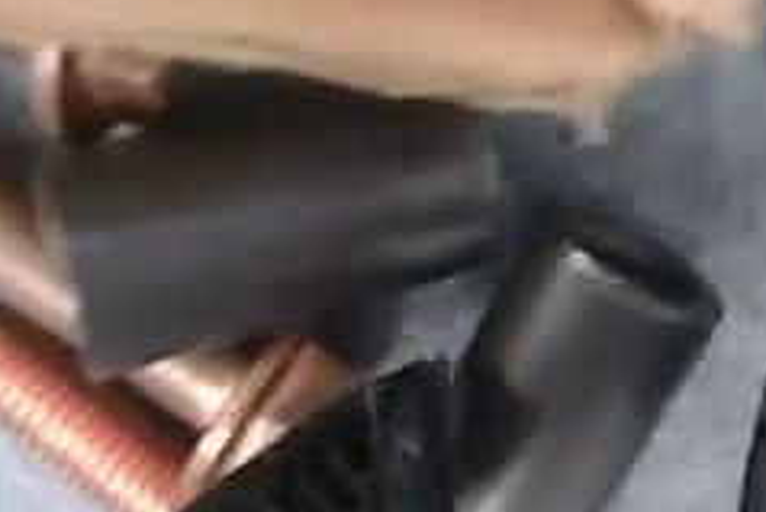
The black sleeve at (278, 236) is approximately 1.7 cm in width.
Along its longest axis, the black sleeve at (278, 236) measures 3.4 cm.
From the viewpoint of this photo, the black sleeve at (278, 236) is 11.5 cm away.
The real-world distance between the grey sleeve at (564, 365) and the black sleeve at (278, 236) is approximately 2.5 cm.
